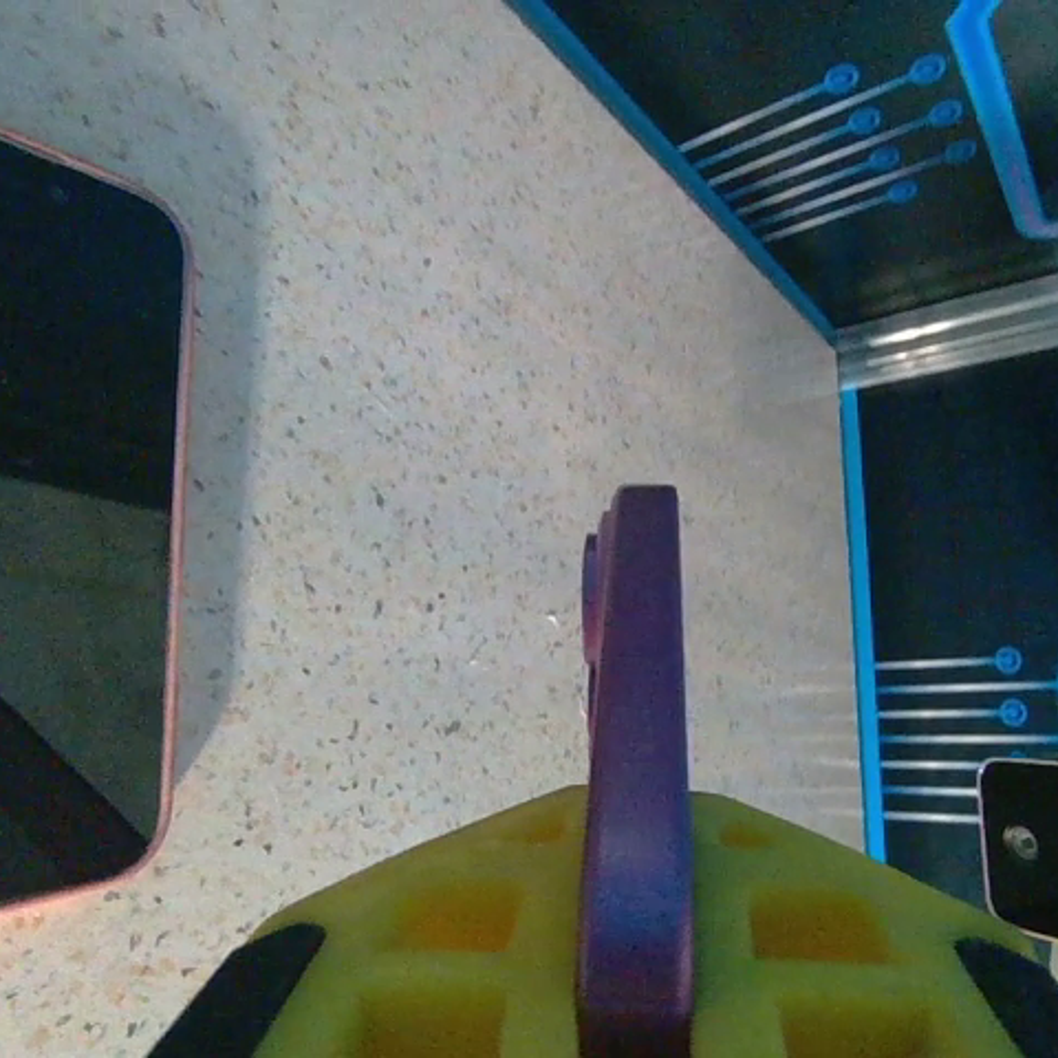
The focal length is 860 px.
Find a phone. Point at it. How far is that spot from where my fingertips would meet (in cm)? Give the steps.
Where the fingertips would meet: at (635, 842), depth ≈ 9.3 cm
Phone: at (54, 265), depth ≈ 17.3 cm
Forward = object depth - fingertip depth = 17.3 - 9.3 = 8.0 cm
Right of the fingertips ≈ -11.8 cm
Down from the fingertips ≈ -8.8 cm
Total distance = √(forward² + right² + down²) = √(8.0² + (-11.8)² + (-8.8)²) = 16.8 cm
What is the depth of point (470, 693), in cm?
27.6
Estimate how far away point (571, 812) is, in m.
0.08
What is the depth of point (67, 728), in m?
0.17
